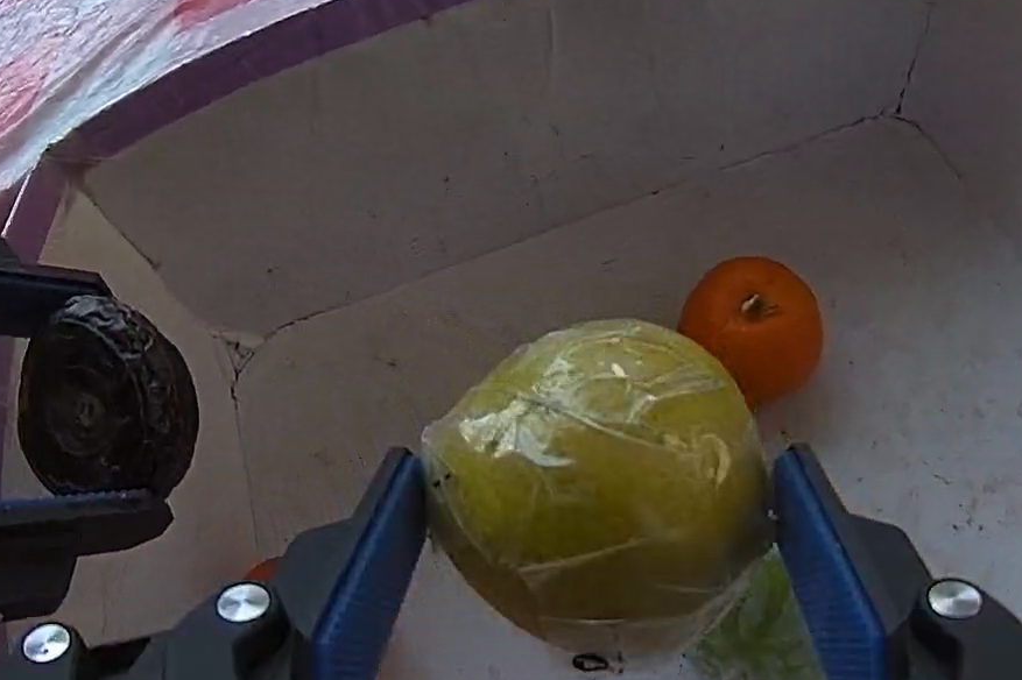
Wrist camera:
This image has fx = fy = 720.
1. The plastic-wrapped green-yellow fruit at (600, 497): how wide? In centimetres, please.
5.4 centimetres.
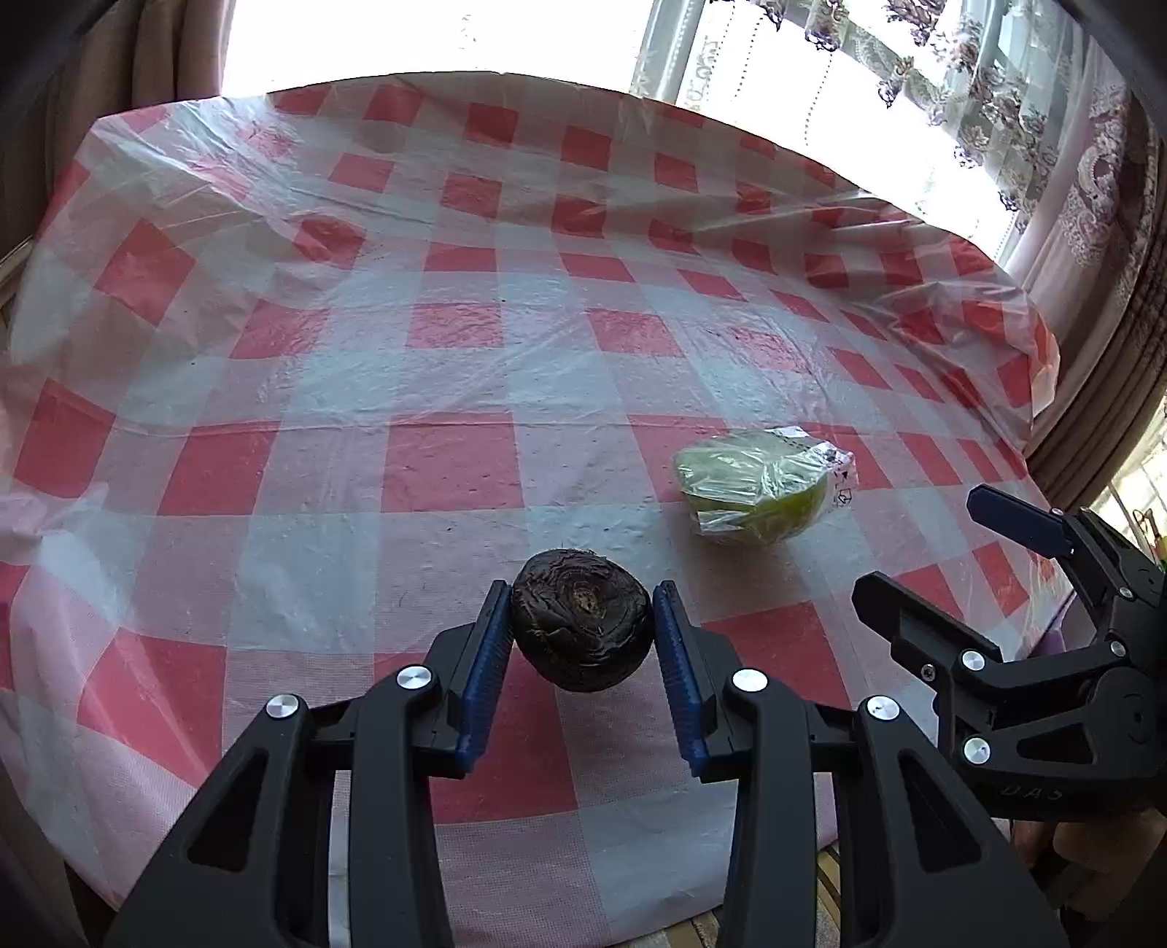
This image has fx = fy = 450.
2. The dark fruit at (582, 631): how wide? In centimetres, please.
4.0 centimetres.
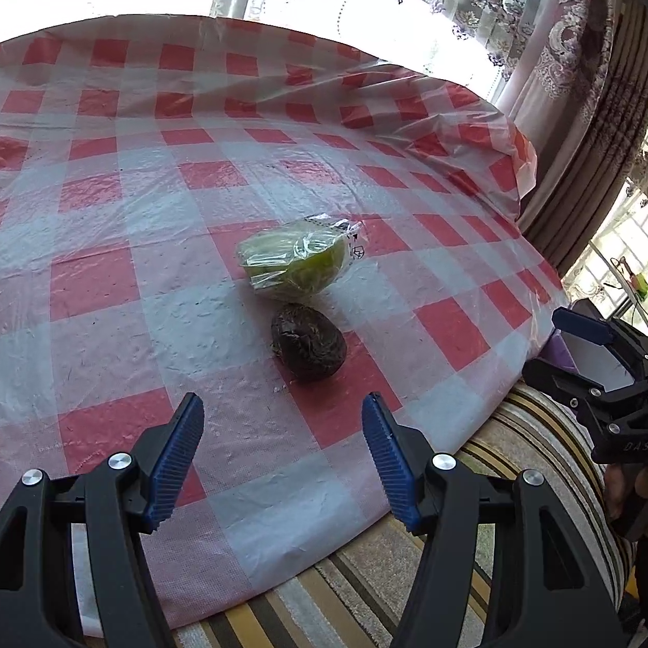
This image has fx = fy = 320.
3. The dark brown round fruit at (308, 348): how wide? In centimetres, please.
4.1 centimetres.
